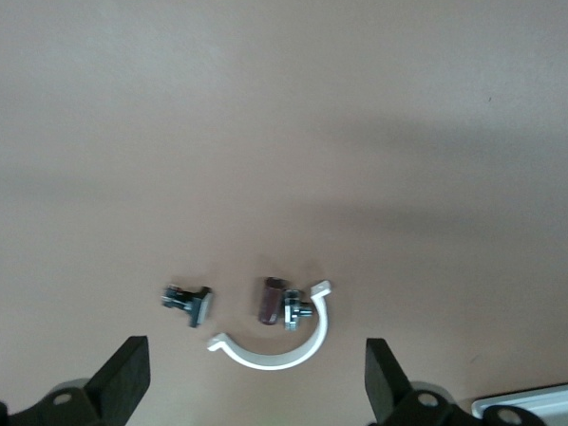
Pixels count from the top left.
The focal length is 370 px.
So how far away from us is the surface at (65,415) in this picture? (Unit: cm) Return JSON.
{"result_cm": 9.5}
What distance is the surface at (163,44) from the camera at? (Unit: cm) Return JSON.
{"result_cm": 41.7}
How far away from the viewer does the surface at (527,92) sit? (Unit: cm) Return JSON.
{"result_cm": 43.5}
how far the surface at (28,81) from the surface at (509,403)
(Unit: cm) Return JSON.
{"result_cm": 80.5}
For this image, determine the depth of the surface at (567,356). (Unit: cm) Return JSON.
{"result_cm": 55.9}
